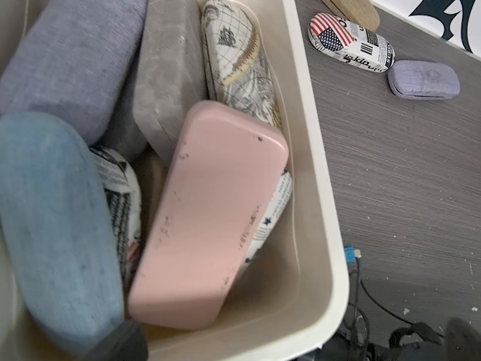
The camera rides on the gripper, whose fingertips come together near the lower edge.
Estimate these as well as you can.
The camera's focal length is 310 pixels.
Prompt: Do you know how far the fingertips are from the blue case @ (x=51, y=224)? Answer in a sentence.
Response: From the fingertips, the distance to the blue case @ (x=51, y=224) comes to 12.6 centimeters.

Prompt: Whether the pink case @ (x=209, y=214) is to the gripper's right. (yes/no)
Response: No.

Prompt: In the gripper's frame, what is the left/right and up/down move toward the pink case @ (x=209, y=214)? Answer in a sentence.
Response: To center the pink case @ (x=209, y=214) on the tool axis, the gripper moves 4.6 centimeters left and 2.1 centimeters down.

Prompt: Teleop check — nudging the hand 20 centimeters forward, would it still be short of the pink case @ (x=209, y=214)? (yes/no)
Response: No.

